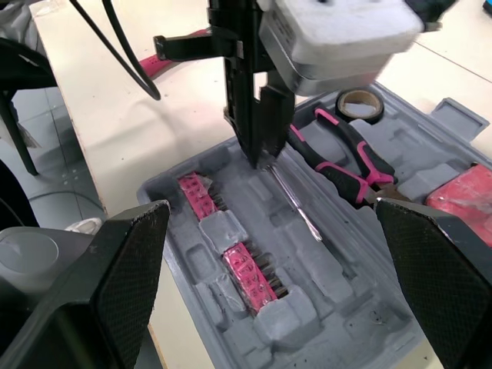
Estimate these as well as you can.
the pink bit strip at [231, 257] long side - 4.4 cm.
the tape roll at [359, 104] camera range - 29.1 cm.
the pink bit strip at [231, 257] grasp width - 1.7 cm.
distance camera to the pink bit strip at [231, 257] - 20.8 cm.
